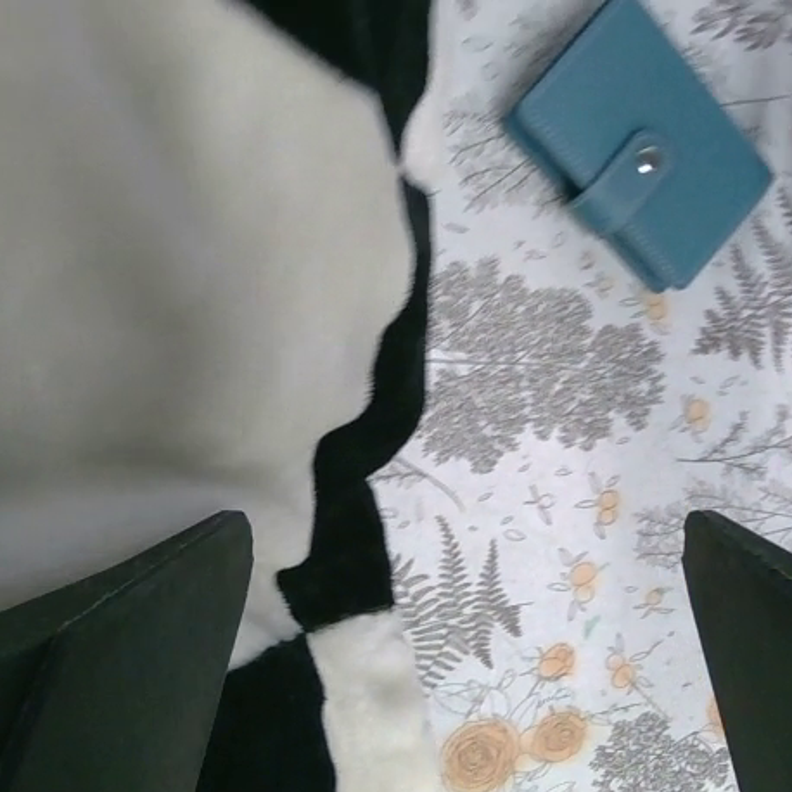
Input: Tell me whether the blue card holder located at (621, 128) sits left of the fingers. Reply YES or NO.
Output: NO
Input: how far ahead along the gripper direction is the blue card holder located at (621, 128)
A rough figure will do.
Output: Approx. 20 centimetres.
